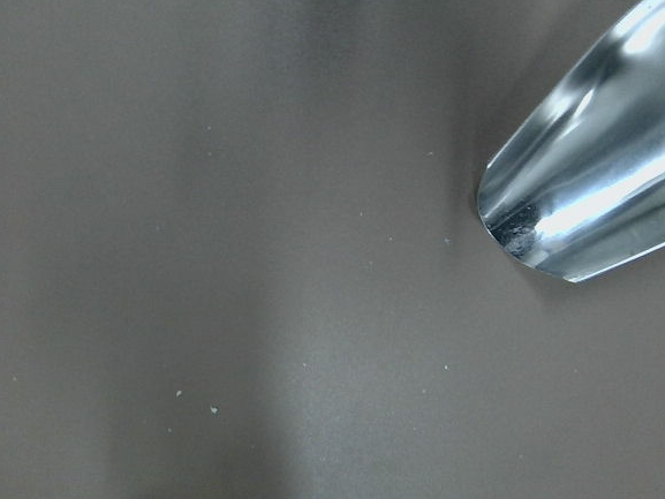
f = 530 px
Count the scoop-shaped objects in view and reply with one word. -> One
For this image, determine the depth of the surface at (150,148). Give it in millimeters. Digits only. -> 250
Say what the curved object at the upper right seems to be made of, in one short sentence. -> It seems to be made of shiny metal.
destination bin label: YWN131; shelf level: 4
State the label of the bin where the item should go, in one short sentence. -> The item should go in the bin labelled YWN131.
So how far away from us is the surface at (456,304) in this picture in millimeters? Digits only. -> 261
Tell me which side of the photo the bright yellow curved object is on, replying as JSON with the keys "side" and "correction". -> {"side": "right", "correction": "The curved object is silver, not bright yellow."}
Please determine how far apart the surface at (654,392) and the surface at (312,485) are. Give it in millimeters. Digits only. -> 178
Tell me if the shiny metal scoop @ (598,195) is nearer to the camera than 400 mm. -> Yes
